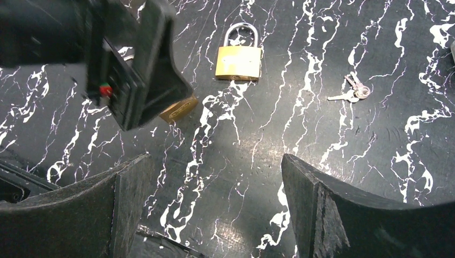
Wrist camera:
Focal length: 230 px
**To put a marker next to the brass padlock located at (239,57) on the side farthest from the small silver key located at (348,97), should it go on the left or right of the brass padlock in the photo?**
Left

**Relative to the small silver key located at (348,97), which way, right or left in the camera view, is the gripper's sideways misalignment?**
Left

